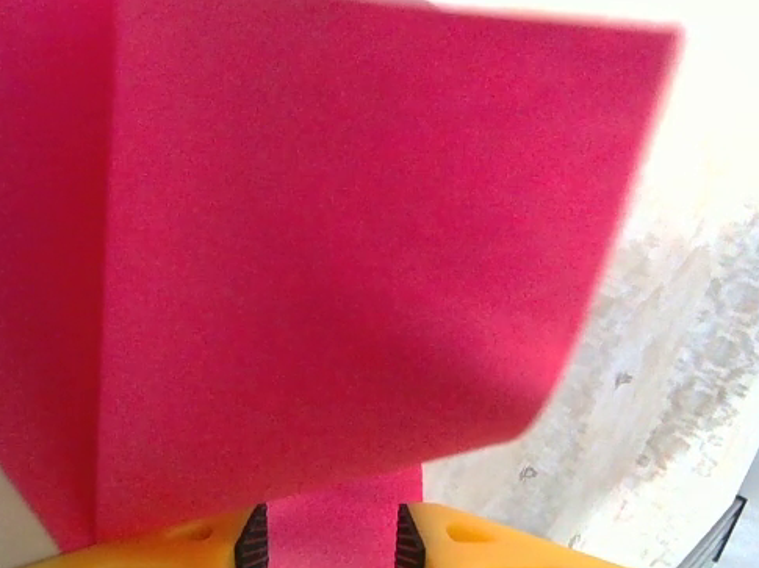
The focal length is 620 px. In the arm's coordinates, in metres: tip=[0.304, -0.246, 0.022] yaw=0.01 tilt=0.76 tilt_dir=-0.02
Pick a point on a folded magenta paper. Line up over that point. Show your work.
Folded magenta paper: at (349, 269)
Spot straight below the gripper: (299, 505)
Gap right in the picture ≈ 0.009 m
Gap up in the picture ≈ 0.039 m
Picture right, in the arm's axes = (cos(yaw), sin(yaw)) = (cos(0.01), sin(0.01)) = (1.000, 0.010)
Picture up, in the arm's axes = (-sin(yaw), cos(yaw)) = (-0.010, 1.000)
Move = gap right × picture right + gap up × picture up = 0.009 × (1.000, 0.010) + 0.039 × (-0.010, 1.000) = (0.009, 0.039) m
Target = tip + move = (0.304, -0.246) + (0.009, 0.039) = (0.313, -0.207) m
Distance to move = √(0.009² + 0.039²) = 0.040 m
Lined up to begin with (within 0.02 m)? 0.040 ≥ 0.02, so no
